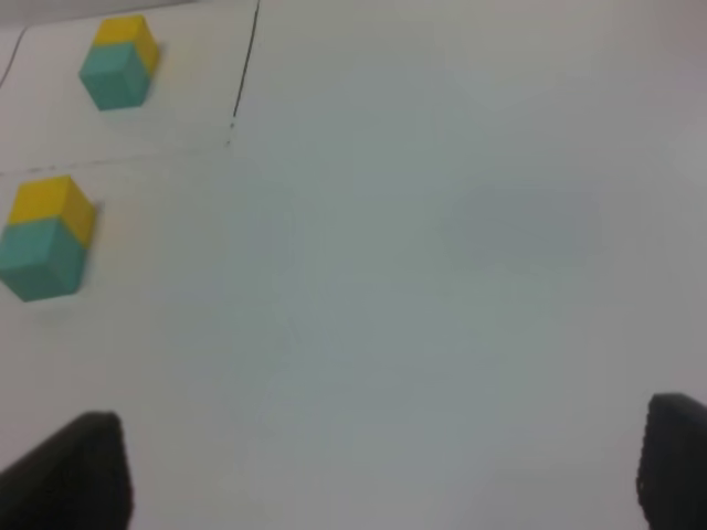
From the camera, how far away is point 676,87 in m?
0.50

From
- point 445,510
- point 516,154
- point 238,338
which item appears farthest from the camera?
point 516,154

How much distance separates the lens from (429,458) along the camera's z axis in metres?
0.36

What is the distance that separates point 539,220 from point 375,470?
0.20 metres

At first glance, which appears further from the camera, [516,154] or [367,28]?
[367,28]

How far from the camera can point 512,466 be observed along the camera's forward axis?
1.142ft

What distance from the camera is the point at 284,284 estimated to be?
0.45 m

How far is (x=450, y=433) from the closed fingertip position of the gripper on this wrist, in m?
0.26

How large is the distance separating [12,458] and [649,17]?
56.8cm

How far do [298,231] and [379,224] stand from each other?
0.188ft

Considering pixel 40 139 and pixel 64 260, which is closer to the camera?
pixel 64 260

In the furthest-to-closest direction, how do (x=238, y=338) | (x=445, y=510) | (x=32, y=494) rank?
(x=238, y=338)
(x=445, y=510)
(x=32, y=494)

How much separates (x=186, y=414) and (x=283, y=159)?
21.6cm

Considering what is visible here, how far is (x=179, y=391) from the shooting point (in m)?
0.41

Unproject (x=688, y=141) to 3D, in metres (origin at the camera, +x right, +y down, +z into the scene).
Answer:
(0.228, -0.085, 0.466)

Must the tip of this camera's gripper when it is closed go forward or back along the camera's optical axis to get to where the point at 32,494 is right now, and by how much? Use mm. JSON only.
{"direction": "back", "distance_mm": 31}

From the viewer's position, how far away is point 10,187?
0.55 meters

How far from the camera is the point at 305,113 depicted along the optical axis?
55.3cm

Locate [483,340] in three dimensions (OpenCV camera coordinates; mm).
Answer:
(75, 44, 396)

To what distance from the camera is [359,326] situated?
415mm

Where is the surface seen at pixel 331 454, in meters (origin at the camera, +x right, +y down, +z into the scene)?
(-0.013, 0.103, 0.367)

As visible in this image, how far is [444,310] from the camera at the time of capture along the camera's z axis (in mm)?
413

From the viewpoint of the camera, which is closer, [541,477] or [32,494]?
[32,494]

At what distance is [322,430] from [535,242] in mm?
181

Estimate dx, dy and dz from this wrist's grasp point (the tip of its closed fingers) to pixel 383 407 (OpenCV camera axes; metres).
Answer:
(0.013, 0.050, 0.259)

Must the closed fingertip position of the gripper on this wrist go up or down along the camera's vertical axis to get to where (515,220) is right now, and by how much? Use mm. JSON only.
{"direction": "up", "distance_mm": 60}

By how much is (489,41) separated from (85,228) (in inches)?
14.15
